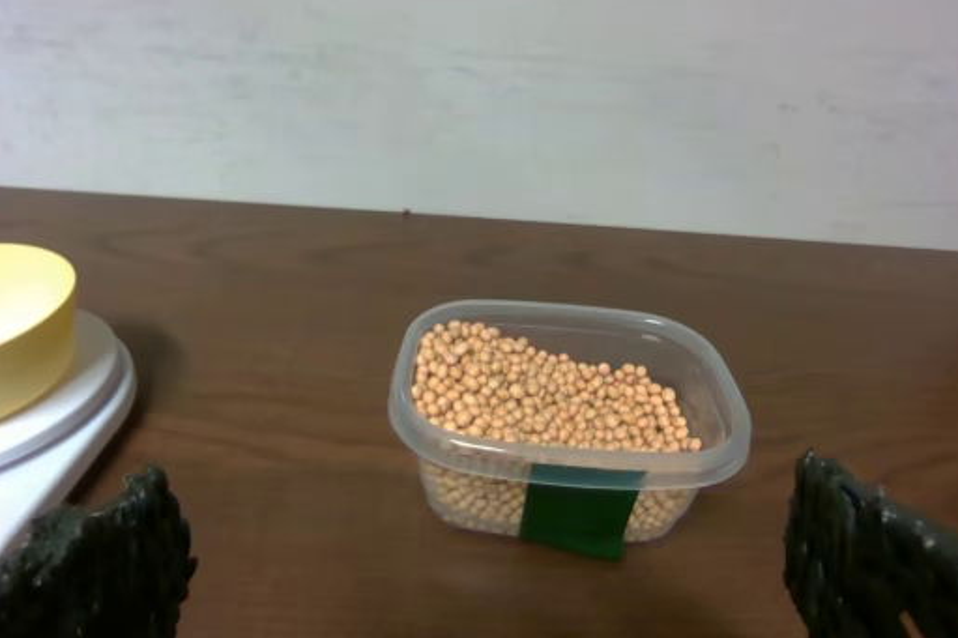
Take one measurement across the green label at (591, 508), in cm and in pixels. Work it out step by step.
Real size ≈ 4.7 cm
Edges: (524, 496), (628, 516)
Size in the image = √((628 − 524)² + (516 − 496)²) = 106 px
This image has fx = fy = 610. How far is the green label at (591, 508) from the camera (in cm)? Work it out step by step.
Depth = focal length × real size ÷ size in the image = 610 × 4.7 ÷ 106 = 27.0 cm
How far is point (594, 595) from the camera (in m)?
0.265
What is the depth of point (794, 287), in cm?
53.3
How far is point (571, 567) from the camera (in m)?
0.276
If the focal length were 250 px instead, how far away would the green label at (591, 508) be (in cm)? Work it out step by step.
Depth = focal length × real size ÷ size in the image = 250 × 4.7 ÷ 106 = 11.1 cm
